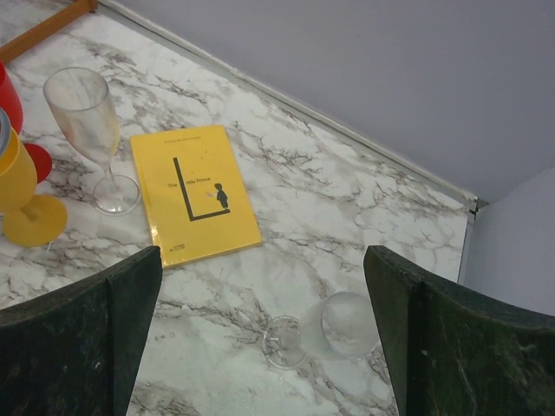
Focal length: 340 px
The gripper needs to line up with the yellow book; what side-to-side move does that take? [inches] left by 4.1
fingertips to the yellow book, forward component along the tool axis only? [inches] 9.2
